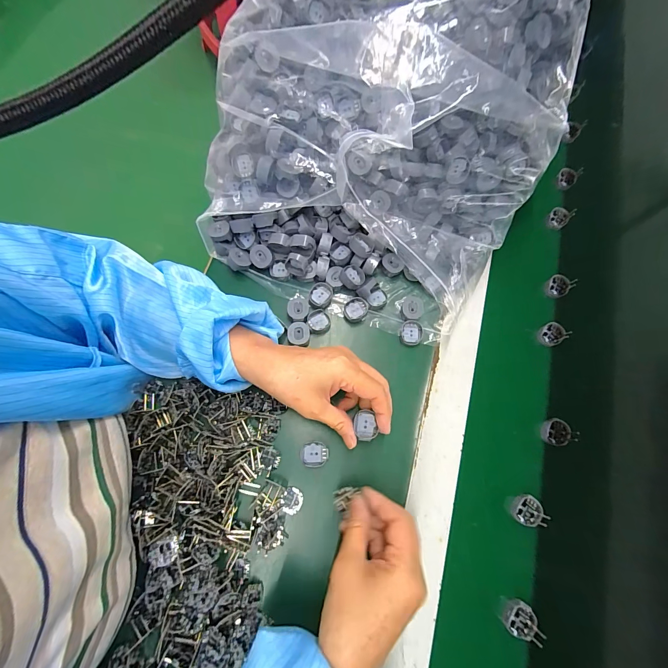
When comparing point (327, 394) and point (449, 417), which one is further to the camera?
point (449, 417)

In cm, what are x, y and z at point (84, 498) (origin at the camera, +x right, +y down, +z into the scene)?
(-19.2, 12.6, 25.2)

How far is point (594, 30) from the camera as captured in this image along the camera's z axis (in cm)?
55.2

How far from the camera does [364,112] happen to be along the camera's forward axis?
0.371 meters

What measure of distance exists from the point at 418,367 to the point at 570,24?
0.391 metres

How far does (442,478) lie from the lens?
13.73 inches

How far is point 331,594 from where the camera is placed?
24.7 centimetres

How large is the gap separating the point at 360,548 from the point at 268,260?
30.7 cm

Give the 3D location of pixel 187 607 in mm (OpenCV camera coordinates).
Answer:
(-127, 237, 285)

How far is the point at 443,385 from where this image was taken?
0.378 m

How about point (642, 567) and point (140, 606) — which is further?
point (642, 567)

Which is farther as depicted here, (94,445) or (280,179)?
(280,179)

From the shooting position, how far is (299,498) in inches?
13.25

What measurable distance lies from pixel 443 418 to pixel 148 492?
0.318 metres

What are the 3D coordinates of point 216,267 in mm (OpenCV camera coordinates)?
(-145, -82, 409)

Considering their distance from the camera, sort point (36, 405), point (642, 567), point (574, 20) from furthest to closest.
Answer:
point (642, 567) → point (574, 20) → point (36, 405)

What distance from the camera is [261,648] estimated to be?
0.750ft

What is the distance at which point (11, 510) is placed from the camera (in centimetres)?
21.7

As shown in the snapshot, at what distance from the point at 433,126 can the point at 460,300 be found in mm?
197

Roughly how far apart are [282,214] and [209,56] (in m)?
1.687

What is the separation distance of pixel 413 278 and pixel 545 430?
0.231 metres

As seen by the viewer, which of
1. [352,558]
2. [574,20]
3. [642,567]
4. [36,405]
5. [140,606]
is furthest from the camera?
[642,567]

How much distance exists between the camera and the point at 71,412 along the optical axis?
0.824 feet
